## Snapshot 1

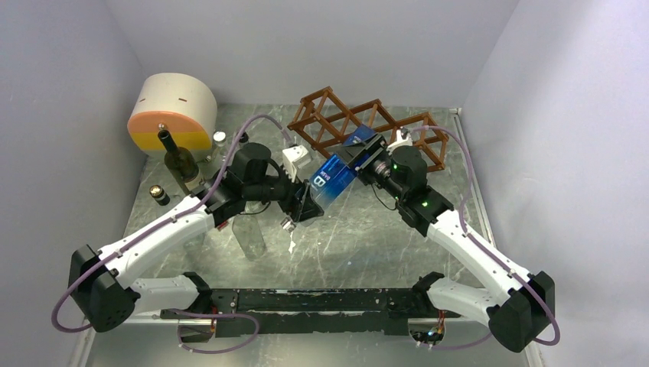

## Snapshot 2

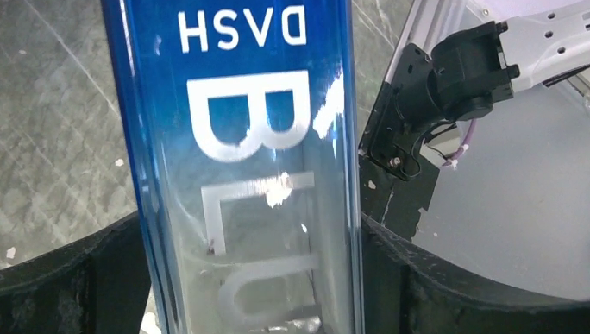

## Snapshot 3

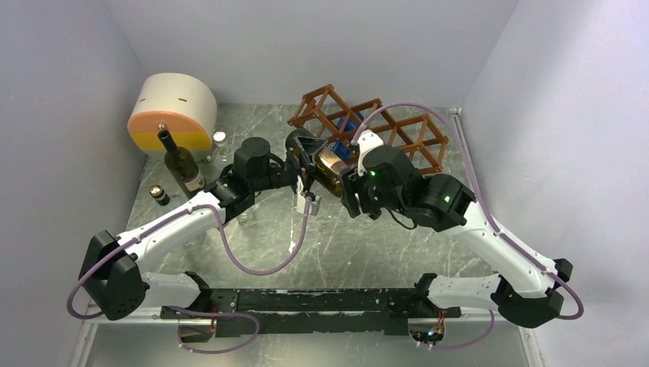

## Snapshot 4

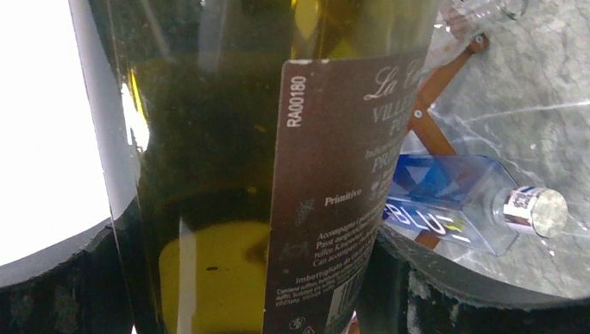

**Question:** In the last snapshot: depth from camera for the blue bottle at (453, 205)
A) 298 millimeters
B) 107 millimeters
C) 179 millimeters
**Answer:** A)

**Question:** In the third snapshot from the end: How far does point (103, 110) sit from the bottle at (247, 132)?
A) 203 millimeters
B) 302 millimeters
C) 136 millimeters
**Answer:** B)

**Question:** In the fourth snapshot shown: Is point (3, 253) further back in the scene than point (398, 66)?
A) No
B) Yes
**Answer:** B)

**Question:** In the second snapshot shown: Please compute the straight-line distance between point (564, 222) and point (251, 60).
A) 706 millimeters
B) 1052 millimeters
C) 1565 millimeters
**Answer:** A)

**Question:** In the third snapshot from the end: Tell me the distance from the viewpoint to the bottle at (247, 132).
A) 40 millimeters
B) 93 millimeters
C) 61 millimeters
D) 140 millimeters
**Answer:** B)

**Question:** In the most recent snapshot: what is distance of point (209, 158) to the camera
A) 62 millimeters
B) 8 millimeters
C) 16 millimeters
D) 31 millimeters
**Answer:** A)

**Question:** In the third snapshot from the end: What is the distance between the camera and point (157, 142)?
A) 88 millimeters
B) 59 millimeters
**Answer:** A)

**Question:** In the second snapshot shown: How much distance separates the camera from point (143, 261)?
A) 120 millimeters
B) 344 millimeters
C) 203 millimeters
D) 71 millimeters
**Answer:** A)

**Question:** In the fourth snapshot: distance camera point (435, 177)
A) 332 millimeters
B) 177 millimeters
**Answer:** A)

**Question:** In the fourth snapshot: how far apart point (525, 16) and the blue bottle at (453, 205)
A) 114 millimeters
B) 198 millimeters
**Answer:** B)

